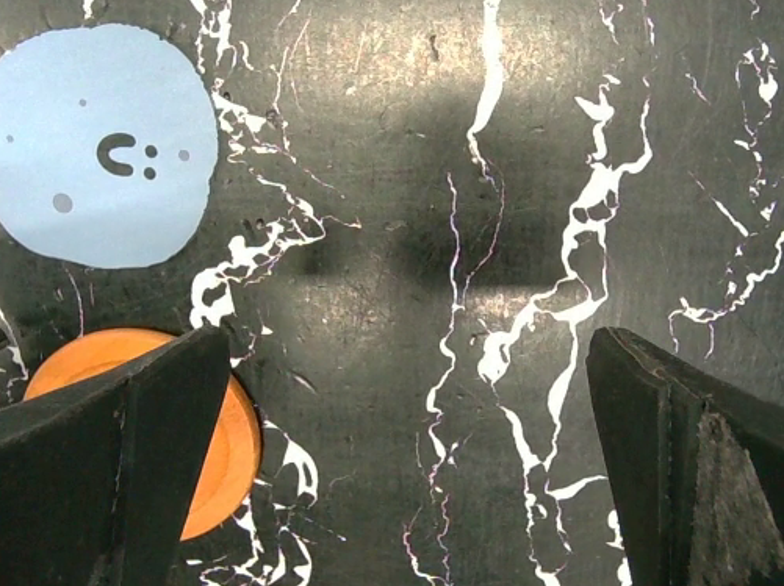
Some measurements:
Q1. When adding a border on one side to centre the grey-blue coaster at (97, 125), which side gets the border, right or left?
A1. left

Q2. To get the grey-blue coaster at (97, 125) centred in the shot as soon as possible, should the camera turn left or right?
A2. left

Q3. When adding a border on one side to centre the orange coaster at (229, 472), which side is left without a border, left or right?
A3. right

Q4. When the orange coaster at (229, 472) is dragged toward the photo's centre, which side of it trails, right or left?
A4. left

